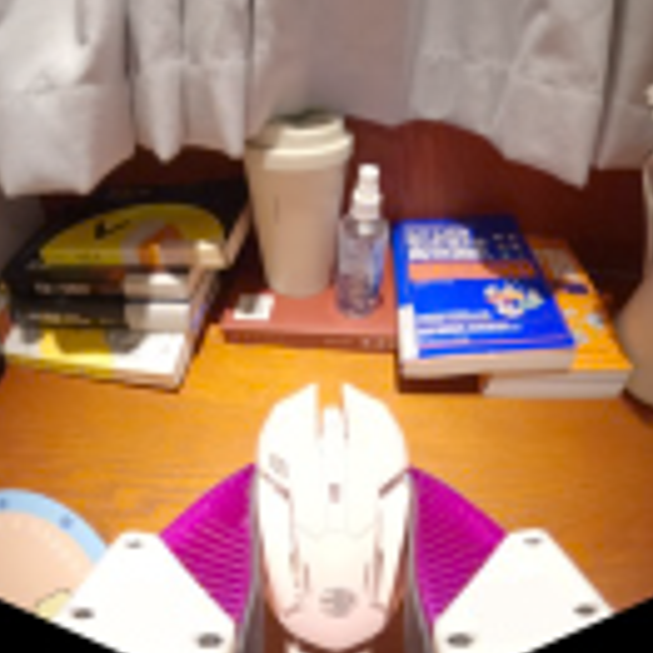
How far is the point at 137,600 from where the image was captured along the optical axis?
7.3 centimetres

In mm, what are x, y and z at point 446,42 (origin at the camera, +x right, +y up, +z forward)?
(111, 260, 329)

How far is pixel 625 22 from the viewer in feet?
0.71

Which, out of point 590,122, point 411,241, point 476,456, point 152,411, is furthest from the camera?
point 411,241

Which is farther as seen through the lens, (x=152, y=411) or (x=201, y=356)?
(x=201, y=356)

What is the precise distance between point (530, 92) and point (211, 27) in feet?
0.73

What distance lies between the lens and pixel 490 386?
0.35 meters

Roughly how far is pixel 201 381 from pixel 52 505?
173 millimetres

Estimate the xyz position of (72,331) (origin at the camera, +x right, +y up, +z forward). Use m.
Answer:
(-0.246, -0.008, 0.372)

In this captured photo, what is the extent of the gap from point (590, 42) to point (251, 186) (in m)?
0.29

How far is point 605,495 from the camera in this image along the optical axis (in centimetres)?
27.5

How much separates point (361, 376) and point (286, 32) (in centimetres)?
27.9

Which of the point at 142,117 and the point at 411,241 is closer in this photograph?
the point at 142,117

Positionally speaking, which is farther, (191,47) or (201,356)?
(201,356)

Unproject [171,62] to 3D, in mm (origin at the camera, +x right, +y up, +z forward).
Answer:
(-96, 163, 222)

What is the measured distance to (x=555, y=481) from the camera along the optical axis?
29.2 cm

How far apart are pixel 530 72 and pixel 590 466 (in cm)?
30.9

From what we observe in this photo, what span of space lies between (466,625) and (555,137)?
300mm

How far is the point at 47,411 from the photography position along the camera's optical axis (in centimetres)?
33.3

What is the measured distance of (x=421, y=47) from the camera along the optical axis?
0.33 m

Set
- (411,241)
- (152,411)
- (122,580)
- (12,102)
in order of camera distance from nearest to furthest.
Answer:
(122,580) < (12,102) < (152,411) < (411,241)

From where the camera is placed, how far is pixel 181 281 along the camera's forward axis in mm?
350

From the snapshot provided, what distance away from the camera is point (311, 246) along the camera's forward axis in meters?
0.38
